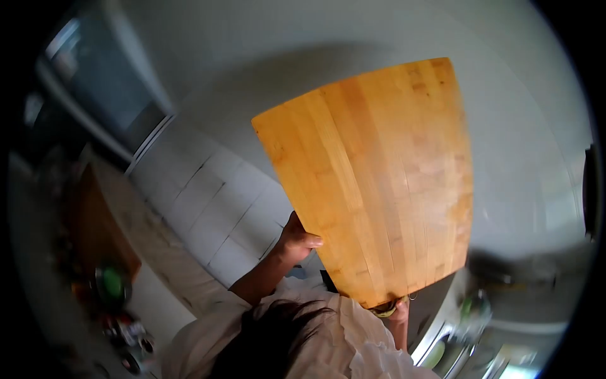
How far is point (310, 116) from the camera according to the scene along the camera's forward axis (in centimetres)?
22.1

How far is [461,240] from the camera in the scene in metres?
0.282

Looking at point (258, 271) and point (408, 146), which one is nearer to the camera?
point (408, 146)

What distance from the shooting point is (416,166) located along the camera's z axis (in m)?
0.233

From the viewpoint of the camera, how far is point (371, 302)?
35.3 cm

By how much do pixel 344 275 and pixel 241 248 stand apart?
1.233 meters

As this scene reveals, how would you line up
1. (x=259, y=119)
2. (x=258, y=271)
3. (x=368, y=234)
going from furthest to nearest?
1. (x=258, y=271)
2. (x=368, y=234)
3. (x=259, y=119)

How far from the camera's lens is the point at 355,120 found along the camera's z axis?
0.219 meters

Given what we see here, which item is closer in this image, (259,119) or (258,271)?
(259,119)

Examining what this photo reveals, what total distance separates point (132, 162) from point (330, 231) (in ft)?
6.744

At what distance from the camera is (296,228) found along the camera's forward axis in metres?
0.292

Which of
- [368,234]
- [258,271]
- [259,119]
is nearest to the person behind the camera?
[259,119]

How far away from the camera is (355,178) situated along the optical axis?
0.810 feet

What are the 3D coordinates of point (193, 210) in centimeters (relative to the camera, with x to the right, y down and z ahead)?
(-85.9, 13.5, 136.3)

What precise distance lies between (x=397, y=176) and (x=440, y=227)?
0.464ft

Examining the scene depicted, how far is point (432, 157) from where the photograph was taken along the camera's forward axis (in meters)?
0.226

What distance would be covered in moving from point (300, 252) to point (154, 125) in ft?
6.546

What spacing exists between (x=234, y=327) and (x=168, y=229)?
1362mm

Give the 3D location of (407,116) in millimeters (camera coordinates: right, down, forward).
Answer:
(137, -99, 209)

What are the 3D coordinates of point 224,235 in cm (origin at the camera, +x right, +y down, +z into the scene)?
(-59.2, 32.1, 137.3)

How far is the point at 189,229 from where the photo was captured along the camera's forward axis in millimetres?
1299

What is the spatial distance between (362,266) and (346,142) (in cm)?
21.1
